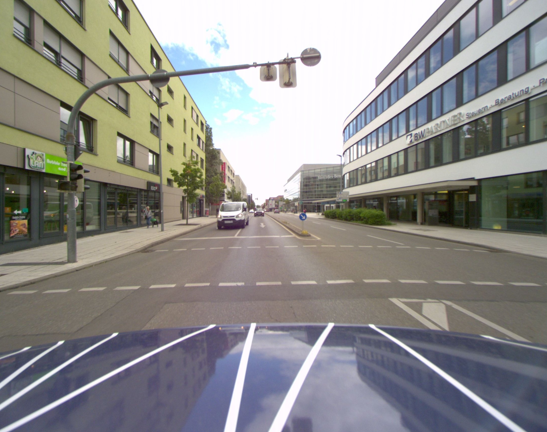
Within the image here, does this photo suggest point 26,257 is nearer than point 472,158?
Yes

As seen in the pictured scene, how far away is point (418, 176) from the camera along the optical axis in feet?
67.6

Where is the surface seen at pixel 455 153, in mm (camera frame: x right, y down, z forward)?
(12400, -4359, 16979)

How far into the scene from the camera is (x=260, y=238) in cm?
1206

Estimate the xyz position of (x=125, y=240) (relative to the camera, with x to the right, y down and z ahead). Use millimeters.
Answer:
(-7388, 1232, 10780)

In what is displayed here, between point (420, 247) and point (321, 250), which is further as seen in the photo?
point (420, 247)

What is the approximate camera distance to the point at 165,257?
7794 millimetres

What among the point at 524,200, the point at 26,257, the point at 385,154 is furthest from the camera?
the point at 524,200

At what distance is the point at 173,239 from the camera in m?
11.6

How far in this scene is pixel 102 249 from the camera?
8732 mm

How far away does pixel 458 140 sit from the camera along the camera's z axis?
1678cm

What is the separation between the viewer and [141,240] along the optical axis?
35.9 feet

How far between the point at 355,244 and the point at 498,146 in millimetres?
11615

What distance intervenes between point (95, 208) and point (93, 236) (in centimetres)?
164

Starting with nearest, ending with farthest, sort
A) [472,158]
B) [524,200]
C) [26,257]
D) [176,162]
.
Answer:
[26,257], [472,158], [176,162], [524,200]

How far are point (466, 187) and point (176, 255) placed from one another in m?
18.7

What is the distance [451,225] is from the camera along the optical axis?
766 inches

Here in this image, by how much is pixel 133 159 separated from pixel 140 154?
0.78 m

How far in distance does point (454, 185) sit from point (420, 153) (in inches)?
313

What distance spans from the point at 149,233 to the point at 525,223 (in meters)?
32.3

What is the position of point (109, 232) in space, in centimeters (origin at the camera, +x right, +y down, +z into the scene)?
(-991, 99, 1295)

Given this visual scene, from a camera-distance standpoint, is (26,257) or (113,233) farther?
(113,233)

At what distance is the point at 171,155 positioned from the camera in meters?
21.8
